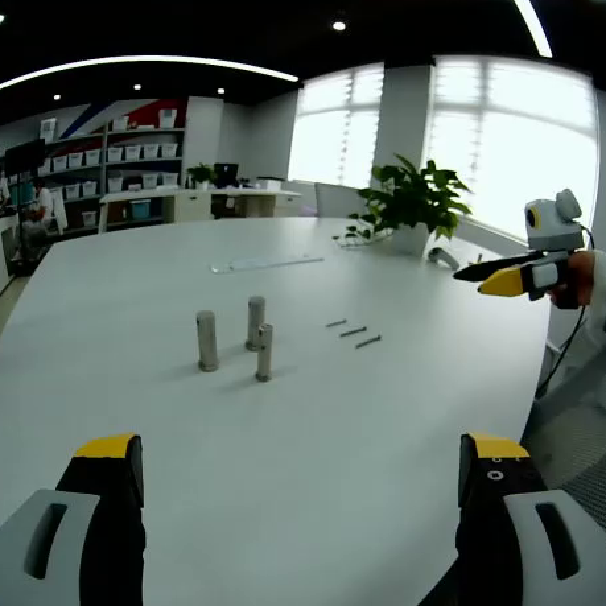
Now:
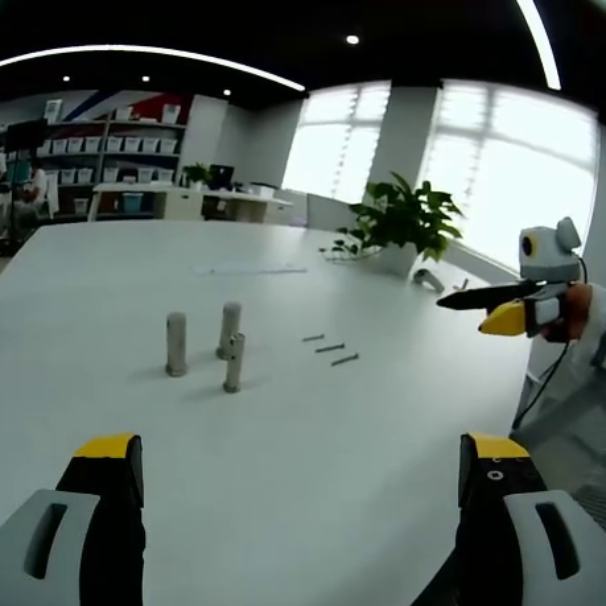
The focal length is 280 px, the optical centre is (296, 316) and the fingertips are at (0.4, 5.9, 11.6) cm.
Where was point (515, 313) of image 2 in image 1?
[511, 278]
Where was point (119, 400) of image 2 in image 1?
[153, 400]
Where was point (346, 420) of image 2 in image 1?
[374, 400]
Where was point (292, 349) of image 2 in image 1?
[317, 335]
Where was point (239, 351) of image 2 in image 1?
[268, 341]
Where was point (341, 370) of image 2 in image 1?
[366, 352]
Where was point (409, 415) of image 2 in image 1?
[433, 391]
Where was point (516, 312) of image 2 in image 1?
[512, 276]
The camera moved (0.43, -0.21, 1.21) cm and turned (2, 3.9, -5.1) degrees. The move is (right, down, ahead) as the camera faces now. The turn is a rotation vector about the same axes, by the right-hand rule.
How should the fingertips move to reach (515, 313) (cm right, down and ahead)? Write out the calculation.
In image 1: (511, 278)
Lens distortion: too large to triangulate
Depth by eye: about 18.3 cm
Right of the camera: about 18.6 cm
Down from the camera: about -0.2 cm
From the fingertips = (right, down, depth) - fingertips = (18.6, -0.2, 18.3) - (0.4, 5.9, 11.6) = (18.2, -6.1, 6.7) cm
Between the fingers? no
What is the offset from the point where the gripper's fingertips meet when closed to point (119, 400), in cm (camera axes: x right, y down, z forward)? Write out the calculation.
In image 1: (153, 400)
Lens distortion: too large to triangulate
Depth by eye: about 21.4 cm
Right of the camera: about -16.5 cm
Down from the camera: about 7.9 cm
From the fingertips = (right, down, depth) - fingertips = (-16.5, 7.9, 21.4) - (0.4, 5.9, 11.6) = (-16.9, 2.0, 9.8) cm
Between the fingers? no
